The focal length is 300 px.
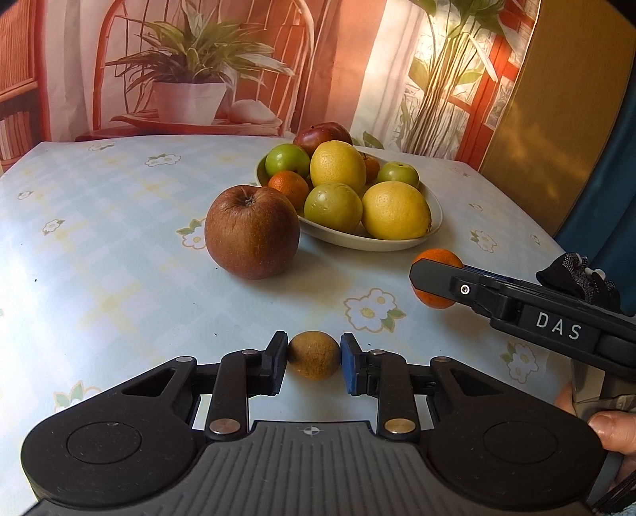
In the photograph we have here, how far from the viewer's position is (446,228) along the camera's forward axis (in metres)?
0.316

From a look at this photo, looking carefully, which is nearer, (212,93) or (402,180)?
(402,180)

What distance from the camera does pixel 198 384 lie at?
0.296ft

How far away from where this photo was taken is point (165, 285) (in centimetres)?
18.7

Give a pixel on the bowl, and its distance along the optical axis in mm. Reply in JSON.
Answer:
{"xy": [398, 242], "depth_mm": 227}

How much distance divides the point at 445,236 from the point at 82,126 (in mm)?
665

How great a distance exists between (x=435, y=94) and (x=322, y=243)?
1.688ft

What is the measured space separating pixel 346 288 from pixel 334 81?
0.454 meters

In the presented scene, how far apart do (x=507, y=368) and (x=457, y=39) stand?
0.621 m

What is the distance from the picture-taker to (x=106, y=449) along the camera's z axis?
4.3cm

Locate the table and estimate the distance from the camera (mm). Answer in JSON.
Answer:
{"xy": [119, 222], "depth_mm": 222}

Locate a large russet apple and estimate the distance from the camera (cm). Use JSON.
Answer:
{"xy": [253, 232], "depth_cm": 17.3}

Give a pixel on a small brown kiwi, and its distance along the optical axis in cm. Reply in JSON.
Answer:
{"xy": [314, 354], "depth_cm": 13.6}

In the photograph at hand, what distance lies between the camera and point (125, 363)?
0.140 meters

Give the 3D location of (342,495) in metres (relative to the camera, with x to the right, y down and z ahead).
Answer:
(0.006, 0.040, 0.040)

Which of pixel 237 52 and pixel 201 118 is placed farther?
pixel 201 118

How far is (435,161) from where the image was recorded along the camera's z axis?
51.3cm

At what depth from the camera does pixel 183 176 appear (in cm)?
29.6

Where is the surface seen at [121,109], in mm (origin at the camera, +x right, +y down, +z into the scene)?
(-361, -303, 423)

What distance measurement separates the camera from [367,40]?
1.401ft

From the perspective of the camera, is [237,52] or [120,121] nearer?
[237,52]
